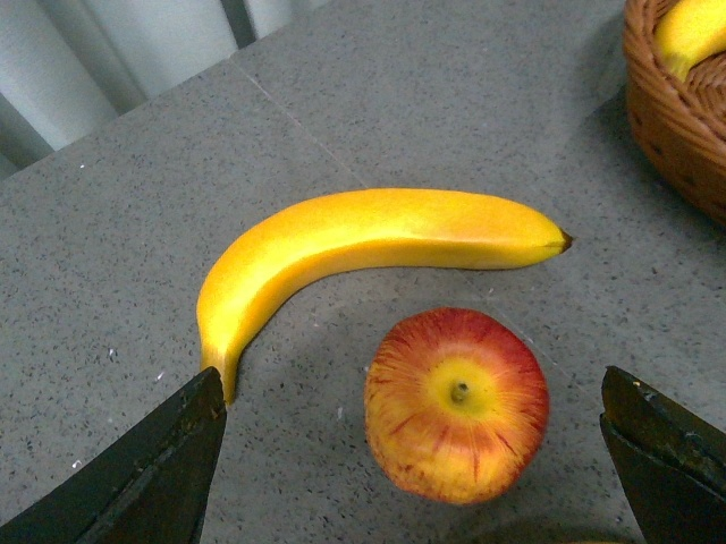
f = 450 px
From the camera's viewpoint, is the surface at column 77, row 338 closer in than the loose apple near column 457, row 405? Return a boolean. False
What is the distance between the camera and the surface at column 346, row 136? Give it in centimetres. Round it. 30 centimetres
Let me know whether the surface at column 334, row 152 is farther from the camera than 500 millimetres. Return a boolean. False
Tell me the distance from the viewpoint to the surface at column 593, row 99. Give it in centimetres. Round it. 29 centimetres
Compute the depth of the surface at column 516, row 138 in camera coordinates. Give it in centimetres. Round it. 28 centimetres
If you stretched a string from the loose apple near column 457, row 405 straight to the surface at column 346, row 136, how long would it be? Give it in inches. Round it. 8 inches
